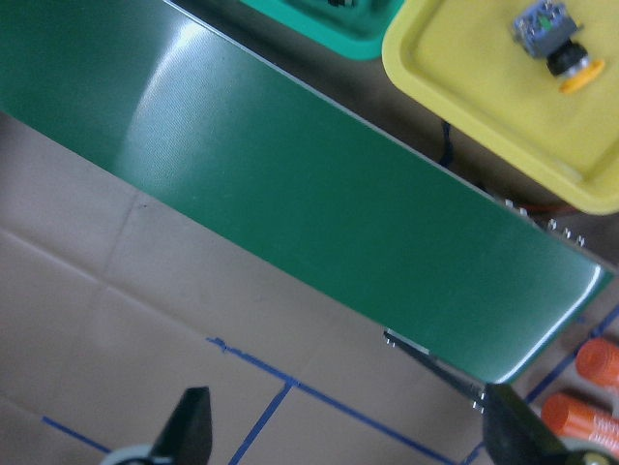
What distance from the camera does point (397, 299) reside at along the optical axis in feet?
1.37

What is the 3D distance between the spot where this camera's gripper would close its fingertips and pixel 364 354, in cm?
38.5

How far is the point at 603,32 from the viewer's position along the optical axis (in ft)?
1.25

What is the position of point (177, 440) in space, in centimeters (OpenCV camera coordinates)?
(-3.5, 5.3, 11.2)

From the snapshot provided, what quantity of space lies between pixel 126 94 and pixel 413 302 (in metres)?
0.31

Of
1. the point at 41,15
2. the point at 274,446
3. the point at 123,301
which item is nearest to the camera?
the point at 41,15

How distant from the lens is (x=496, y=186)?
440 millimetres

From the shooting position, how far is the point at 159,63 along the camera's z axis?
1.186ft

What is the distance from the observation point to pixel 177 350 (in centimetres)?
55.6

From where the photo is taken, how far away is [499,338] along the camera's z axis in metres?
0.42

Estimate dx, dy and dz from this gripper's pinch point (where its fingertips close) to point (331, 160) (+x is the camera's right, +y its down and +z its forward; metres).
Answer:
(0.003, -0.118, 0.216)

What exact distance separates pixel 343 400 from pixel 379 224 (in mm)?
276

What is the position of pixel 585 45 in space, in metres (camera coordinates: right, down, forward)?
(0.235, -0.160, 0.386)

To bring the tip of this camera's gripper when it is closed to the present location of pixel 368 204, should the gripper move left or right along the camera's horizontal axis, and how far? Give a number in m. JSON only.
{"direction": "right", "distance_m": 0.036}

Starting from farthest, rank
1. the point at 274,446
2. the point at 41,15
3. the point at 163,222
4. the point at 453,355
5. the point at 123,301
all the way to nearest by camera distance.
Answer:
the point at 274,446 > the point at 123,301 > the point at 163,222 > the point at 453,355 > the point at 41,15

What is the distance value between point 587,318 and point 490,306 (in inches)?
6.35

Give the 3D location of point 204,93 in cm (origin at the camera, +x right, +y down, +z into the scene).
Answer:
(-9.1, -11.1, 36.6)

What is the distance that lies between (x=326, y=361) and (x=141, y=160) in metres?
0.31

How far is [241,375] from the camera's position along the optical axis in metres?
0.56

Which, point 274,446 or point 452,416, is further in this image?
point 274,446

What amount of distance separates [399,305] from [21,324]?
0.48m

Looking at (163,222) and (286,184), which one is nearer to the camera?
(286,184)

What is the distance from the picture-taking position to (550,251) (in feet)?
1.25

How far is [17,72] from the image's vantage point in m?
0.37

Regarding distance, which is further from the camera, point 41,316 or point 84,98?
point 41,316

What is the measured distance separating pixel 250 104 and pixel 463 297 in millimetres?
254

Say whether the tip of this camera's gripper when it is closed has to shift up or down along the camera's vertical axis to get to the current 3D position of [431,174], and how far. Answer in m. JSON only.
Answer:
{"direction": "up", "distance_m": 0.105}
